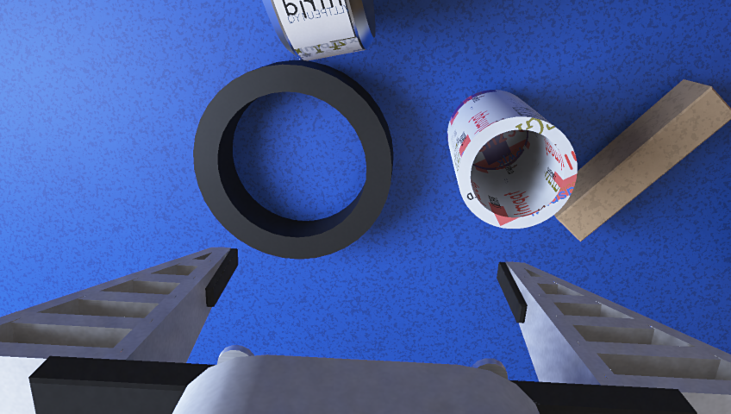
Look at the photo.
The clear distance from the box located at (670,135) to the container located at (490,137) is 2.5 cm.
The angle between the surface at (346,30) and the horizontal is 53°.
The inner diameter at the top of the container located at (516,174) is 3.6 cm.
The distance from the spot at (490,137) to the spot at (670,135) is 10.0 cm.
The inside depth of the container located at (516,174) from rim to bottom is 7.1 cm.
